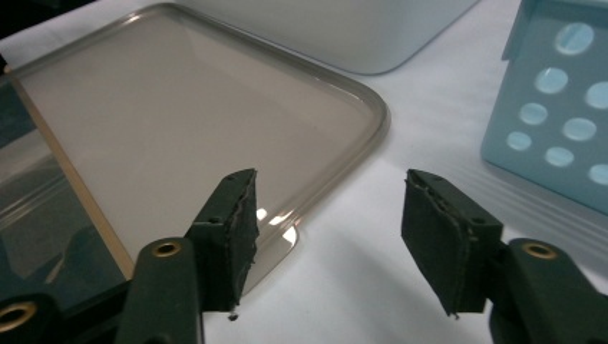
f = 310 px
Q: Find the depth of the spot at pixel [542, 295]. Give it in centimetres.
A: About 5.2 centimetres.
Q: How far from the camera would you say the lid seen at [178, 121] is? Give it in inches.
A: About 8.4 inches.
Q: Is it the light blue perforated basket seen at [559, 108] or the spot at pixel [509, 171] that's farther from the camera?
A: The spot at pixel [509, 171].
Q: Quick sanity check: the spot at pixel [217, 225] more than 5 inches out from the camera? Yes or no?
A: No.
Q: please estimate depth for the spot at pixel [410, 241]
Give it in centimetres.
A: About 9.3 centimetres.
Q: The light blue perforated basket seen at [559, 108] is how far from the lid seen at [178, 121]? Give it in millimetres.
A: About 205 millimetres.
